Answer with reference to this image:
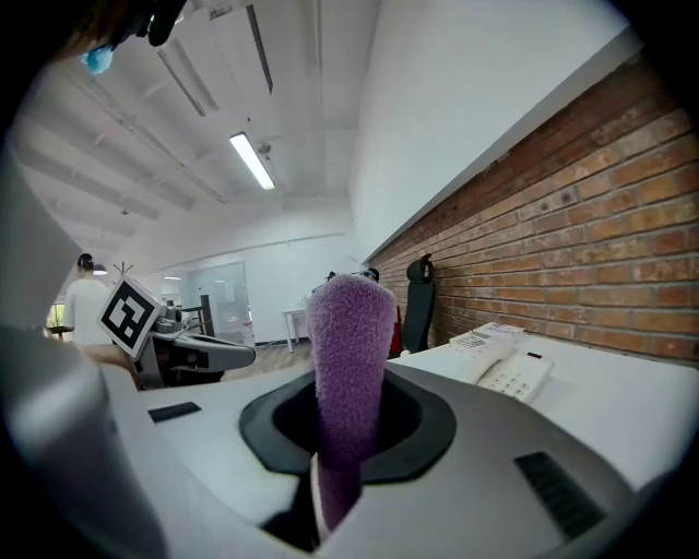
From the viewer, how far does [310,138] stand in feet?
6.19

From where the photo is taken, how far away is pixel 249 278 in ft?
10.55

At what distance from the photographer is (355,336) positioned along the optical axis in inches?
2.64

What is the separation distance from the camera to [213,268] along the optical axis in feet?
10.38

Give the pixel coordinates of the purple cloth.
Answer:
[351, 359]

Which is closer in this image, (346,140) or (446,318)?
(446,318)

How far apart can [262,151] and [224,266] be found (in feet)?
8.56

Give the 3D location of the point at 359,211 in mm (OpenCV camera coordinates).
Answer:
(144, -1107, 2626)

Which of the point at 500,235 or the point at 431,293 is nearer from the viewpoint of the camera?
the point at 500,235

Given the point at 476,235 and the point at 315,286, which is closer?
the point at 476,235

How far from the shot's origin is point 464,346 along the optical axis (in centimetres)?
47.7

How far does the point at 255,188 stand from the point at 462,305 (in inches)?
157.40

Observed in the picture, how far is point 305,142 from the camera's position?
6.404ft

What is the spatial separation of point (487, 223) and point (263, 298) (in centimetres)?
365.5

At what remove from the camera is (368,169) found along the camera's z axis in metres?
1.76

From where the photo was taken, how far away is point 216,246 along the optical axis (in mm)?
3127

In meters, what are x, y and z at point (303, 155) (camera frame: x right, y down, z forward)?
(-0.764, -1.944, 2.216)

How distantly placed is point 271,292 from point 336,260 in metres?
1.52
